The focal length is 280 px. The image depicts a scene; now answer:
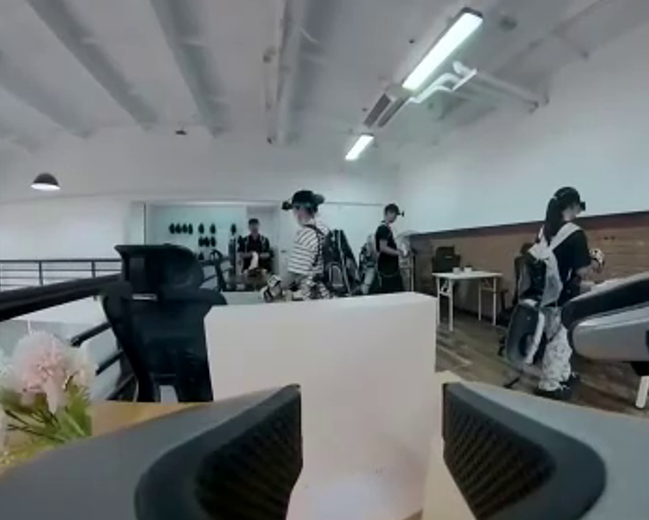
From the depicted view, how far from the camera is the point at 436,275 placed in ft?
12.139

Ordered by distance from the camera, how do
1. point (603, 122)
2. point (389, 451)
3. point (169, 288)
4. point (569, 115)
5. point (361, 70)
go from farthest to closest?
point (361, 70)
point (569, 115)
point (603, 122)
point (169, 288)
point (389, 451)

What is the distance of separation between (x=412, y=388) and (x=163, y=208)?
6.493 m

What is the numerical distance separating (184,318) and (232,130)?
17.795ft

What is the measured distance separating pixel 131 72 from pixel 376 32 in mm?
3553

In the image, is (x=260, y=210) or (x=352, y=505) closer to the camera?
(x=352, y=505)

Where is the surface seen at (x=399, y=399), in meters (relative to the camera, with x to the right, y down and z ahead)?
(0.083, 0.162, 0.299)

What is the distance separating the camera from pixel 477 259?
3793 mm

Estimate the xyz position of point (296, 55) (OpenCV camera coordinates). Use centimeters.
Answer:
(-38.0, -232.2, 280.0)

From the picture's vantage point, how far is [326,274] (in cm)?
187.5

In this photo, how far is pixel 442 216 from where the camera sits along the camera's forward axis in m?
4.533

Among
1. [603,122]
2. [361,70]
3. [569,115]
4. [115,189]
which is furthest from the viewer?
[115,189]

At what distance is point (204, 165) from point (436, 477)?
6.095 metres

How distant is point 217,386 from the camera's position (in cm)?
24.8

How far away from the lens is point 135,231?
5.413m

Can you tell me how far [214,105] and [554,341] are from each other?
5.612m

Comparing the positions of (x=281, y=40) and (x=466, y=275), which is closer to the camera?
(x=281, y=40)

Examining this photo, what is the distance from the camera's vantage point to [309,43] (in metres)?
2.780

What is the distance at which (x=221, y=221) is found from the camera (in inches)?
229.68

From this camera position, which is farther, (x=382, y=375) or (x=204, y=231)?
(x=204, y=231)

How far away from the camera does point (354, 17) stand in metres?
2.287

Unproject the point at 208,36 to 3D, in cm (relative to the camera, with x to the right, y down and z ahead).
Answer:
(-144.8, -259.2, 272.5)

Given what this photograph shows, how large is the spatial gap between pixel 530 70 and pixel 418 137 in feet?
7.813
